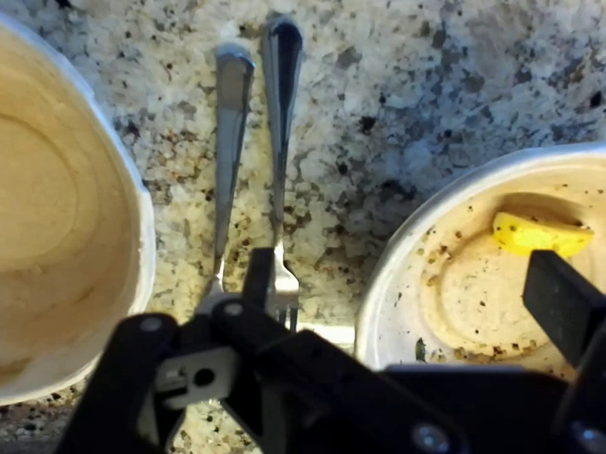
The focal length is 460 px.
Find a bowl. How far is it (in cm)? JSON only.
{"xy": [33, 243], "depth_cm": 27.0}
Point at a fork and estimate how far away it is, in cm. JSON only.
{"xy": [283, 35], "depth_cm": 24.0}
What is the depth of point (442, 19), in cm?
24.1
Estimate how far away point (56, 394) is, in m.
0.314
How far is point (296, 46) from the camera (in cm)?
24.1
